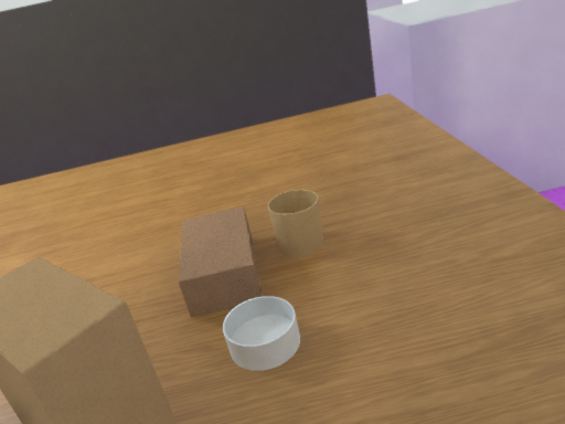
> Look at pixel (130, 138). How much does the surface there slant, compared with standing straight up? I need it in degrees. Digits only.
0
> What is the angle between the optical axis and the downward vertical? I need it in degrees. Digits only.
62
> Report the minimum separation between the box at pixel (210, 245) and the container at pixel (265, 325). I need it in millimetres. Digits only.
24
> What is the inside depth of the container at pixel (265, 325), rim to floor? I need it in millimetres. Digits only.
17
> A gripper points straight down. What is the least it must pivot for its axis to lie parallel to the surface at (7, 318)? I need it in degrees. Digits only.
90
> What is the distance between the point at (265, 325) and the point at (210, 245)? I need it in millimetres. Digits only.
94
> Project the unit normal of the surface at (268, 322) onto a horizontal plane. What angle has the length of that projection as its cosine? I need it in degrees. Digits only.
90
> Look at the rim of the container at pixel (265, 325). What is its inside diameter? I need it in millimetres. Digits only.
50
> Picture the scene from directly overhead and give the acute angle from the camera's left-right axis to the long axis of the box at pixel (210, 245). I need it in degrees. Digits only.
82
